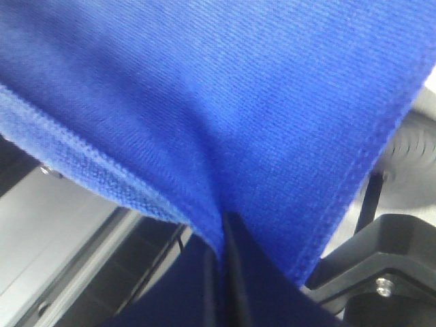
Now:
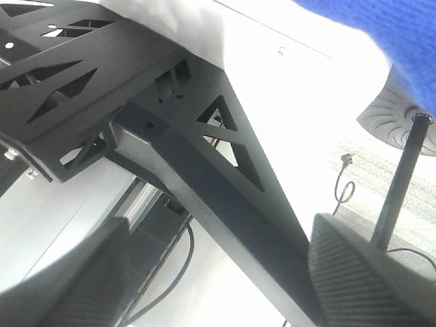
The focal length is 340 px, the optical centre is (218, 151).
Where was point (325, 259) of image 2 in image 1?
on the gripper
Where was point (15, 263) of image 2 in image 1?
[7, 269]
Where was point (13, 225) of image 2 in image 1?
[10, 230]
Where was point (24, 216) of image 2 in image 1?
[21, 223]
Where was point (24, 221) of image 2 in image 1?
[21, 227]
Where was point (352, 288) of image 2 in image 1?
on the gripper
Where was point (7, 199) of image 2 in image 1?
[6, 205]
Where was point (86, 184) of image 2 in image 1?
[83, 196]
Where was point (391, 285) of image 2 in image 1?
on the gripper
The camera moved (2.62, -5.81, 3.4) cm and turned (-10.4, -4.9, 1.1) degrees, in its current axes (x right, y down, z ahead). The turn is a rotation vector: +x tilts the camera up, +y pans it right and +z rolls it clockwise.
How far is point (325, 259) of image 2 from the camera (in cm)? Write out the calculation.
Match in image 1: it moves with the camera, so can't triangulate
Estimated depth ≈ 10.7 cm
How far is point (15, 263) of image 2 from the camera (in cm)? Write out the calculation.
Match in image 1: (7, 269)
Lens distortion: small
Without the rotation = (7, 269) rotated by (10.4, 4.9, -1.1) degrees = (55, 203)
Disparity in y = 203 - 263 = -60 px
Pixels from centre = 203 - 151 = 52 px
Depth = (focal length * move down - pixels from centre * move ahead) / disparity = (340 * (-5.81) - 52 * 3.4) / (-60) = (-1975.4 - 176.8) / (-60) = -2152.2 / (-60) = 35.9 cm
